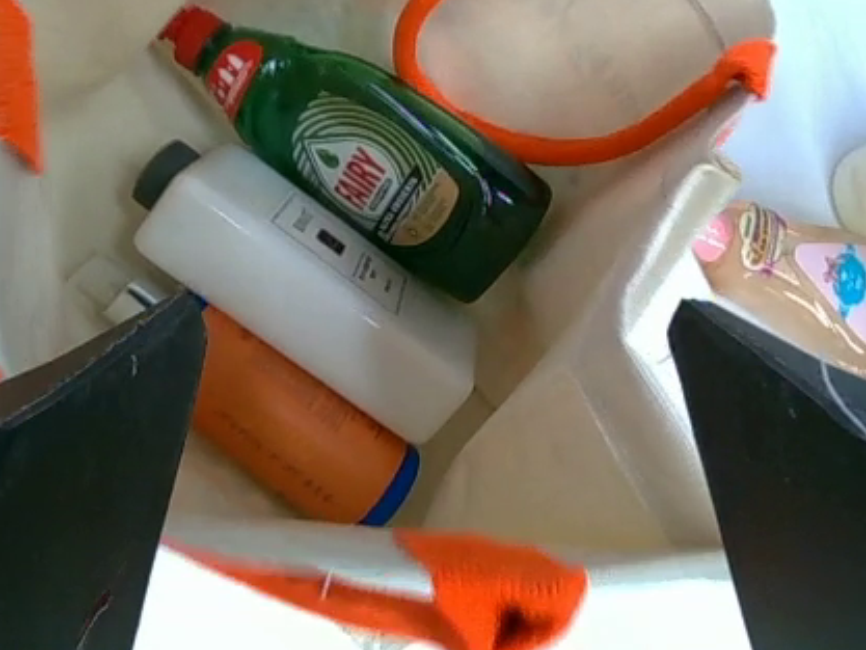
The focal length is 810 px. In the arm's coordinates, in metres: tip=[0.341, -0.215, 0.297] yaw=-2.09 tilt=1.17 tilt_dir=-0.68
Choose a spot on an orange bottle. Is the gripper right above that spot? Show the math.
Orange bottle: at (295, 430)
Where the gripper would land: (261, 397)
Gap right in the picture ≈ 0.016 m
Gap up in the picture ≈ -0.014 m
Picture right, in the arm's axes = (cos(yaw), sin(yaw)) = (cos(-2.09), sin(-2.09)) = (-0.496, -0.868)
Picture up, in the arm's axes = (-sin(yaw), cos(yaw)) = (0.868, -0.496)
Move = gap right · picture right + gap up · picture up = 0.016 · (-0.496, -0.868) + (-0.014) · (0.868, -0.496) = (-0.020, -0.007) m
New position = tip + move = (0.341, -0.215) + (-0.020, -0.007) = (0.321, -0.222) m
Distance to move = √((-0.020)² + (-0.007)²) = 0.021 m
Lined up (within 0.02 m)? 0.021 ≥ 0.02, so no
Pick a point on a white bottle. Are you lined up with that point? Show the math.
White bottle: at (304, 285)
Where the gripper would land: (261, 397)
Gap right in the picture ≈ 0.013 m
Gap up in the picture ≈ 0.049 m
Picture right, in the arm's axes = (cos(yaw), sin(yaw)) = (cos(-2.09), sin(-2.09)) = (-0.496, -0.868)
Picture up, in the arm's axes = (-sin(yaw), cos(yaw)) = (0.868, -0.496)
Move = gap right · picture right + gap up · picture up = 0.013 · (-0.496, -0.868) + 0.049 · (0.868, -0.496) = (0.036, -0.036) m
New position = tip + move = (0.341, -0.215) + (0.036, -0.036) = (0.377, -0.251) m
Distance to move = √(0.036² + (-0.036)²) = 0.051 m
Lined up (within 0.02 m)? 0.051 ≥ 0.02, so no
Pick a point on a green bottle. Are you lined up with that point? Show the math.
Green bottle: at (376, 158)
Where the gripper would land: (261, 397)
Gap right in the picture ≈ 0.043 m
Gap up in the picture ≈ 0.112 m
Picture right, in the arm's axes = (cos(yaw), sin(yaw)) = (cos(-2.09), sin(-2.09)) = (-0.496, -0.868)
Picture up, in the arm's axes = (-sin(yaw), cos(yaw)) = (0.868, -0.496)
Move = gap right · picture right + gap up · picture up = 0.043 · (-0.496, -0.868) + 0.112 · (0.868, -0.496) = (0.076, -0.093) m
New position = tip + move = (0.341, -0.215) + (0.076, -0.093) = (0.417, -0.308) m
Distance to move = √(0.076² + (-0.093)²) = 0.120 m
Lined up (within 0.02 m)? 0.120 ≥ 0.02, so no
